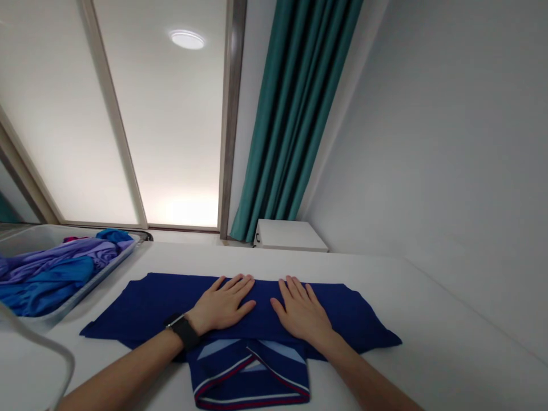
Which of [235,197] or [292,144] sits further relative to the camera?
[235,197]

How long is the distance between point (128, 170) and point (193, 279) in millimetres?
1616

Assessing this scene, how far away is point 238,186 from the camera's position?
1.383 metres

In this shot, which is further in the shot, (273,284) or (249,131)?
(249,131)

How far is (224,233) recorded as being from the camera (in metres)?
1.723

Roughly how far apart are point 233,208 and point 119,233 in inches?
41.20

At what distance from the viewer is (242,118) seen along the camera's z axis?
1.150 m

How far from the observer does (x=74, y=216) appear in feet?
5.395

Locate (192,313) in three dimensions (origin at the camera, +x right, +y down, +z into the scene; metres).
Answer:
(-0.146, 0.259, 0.298)

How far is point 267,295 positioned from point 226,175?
1199mm

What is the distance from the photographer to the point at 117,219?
5.729 ft

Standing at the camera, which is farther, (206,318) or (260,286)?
(260,286)

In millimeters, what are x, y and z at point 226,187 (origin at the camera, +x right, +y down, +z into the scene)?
(-397, -196, 1449)

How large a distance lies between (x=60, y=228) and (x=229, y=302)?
601 millimetres

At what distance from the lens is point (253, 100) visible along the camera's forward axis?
3.508 ft

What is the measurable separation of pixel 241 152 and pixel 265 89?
45.8 centimetres

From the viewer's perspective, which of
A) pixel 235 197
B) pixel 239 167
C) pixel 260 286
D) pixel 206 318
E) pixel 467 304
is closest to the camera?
pixel 206 318

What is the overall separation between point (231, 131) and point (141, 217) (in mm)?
1510

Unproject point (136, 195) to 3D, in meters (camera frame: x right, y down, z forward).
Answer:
(-1.355, -0.133, 1.576)

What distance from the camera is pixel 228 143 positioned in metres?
1.263

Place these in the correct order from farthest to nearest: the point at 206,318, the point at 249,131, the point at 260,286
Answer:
the point at 249,131 → the point at 260,286 → the point at 206,318

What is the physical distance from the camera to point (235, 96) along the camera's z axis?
1.099 metres

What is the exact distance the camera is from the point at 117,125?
3.810ft
